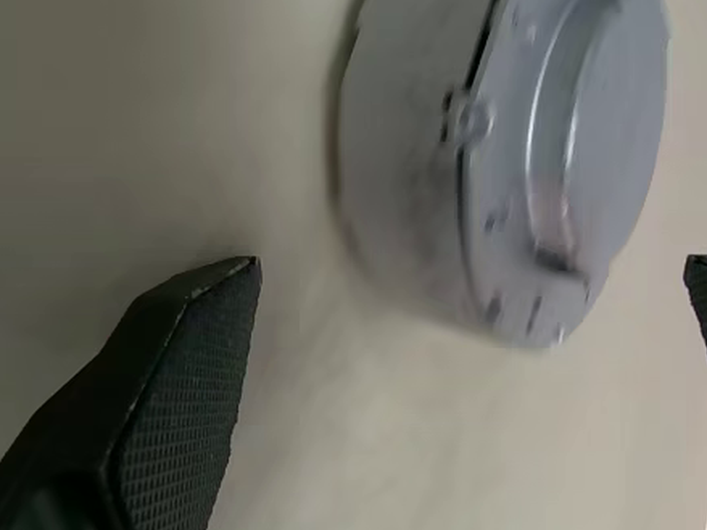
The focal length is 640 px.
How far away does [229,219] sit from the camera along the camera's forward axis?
10.1cm

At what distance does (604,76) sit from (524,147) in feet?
0.069

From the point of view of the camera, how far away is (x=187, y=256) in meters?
0.098

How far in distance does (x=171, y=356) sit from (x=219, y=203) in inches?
1.38

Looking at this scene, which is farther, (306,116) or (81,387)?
(306,116)

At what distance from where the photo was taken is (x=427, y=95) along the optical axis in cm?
9.2

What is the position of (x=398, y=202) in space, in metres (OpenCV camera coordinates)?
(0.007, -0.010, 0.101)

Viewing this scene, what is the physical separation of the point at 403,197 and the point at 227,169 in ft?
0.090

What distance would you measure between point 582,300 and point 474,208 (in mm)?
48

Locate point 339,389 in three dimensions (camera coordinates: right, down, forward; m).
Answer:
(-0.002, 0.024, 0.126)

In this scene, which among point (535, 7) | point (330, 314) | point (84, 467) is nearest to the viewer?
point (84, 467)

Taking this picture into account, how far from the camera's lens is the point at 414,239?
0.102m

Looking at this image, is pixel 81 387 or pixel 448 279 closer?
pixel 81 387

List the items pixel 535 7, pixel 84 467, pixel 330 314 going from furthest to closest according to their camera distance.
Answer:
pixel 330 314 > pixel 535 7 > pixel 84 467

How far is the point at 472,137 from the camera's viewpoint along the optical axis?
0.287ft

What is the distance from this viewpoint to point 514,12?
8.8cm

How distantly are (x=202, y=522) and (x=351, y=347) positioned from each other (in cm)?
5.4

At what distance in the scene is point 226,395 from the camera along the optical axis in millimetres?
87

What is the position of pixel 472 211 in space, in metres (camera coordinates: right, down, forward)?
(0.018, -0.008, 0.092)

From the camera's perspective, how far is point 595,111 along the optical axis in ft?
0.334

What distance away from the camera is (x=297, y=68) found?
0.345ft

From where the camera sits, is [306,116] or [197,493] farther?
[306,116]
